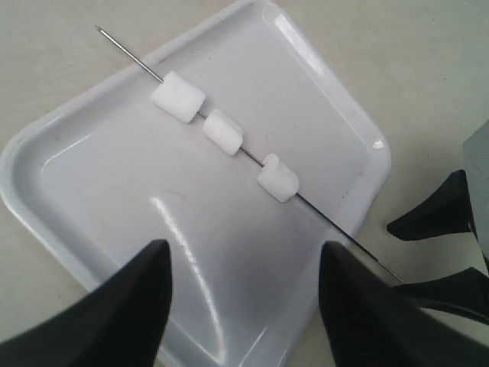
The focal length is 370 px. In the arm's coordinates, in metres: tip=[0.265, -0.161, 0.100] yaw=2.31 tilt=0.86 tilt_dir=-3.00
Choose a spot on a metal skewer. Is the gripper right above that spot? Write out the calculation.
Metal skewer: pixel (126, 51)
Spot straight below the gripper: (135, 277)
Offset right in the image: about -0.018 m
Offset up in the image: about 0.142 m
Image right, in the arm's axes = (cos(yaw), sin(yaw)) = (cos(2.31), sin(2.31)) = (-0.674, 0.739)
Image up, in the arm's axes = (-sin(yaw), cos(yaw)) = (-0.739, -0.674)
Move = offset right * image right + offset up * image up = -0.018 * (-0.674, 0.739) + 0.142 * (-0.739, -0.674) = (-0.093, -0.109) m
New position = tip + move = (0.265, -0.161) + (-0.093, -0.109) = (0.172, -0.270) m
Length of the move = sqrt((-0.093)^2 + (-0.109)^2) = 0.143 m
Lined up (within 0.02 m)? 0.143 >= 0.02, so no
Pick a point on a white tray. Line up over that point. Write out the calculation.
White tray: pixel (92, 176)
Spot straight below the gripper: (135, 277)
Offset right in the image: about -0.029 m
Offset up in the image: about 0.054 m
Image right, in the arm's axes = (cos(yaw), sin(yaw)) = (cos(2.31), sin(2.31)) = (-0.674, 0.739)
Image up, in the arm's axes = (-sin(yaw), cos(yaw)) = (-0.739, -0.674)
Move = offset right * image right + offset up * image up = -0.029 * (-0.674, 0.739) + 0.054 * (-0.739, -0.674) = (-0.020, -0.058) m
New position = tip + move = (0.265, -0.161) + (-0.020, -0.058) = (0.245, -0.219) m
Length of the move = sqrt((-0.020)^2 + (-0.058)^2) = 0.061 m
Lined up already (within 0.02 m)? 0.061 >= 0.02, so no
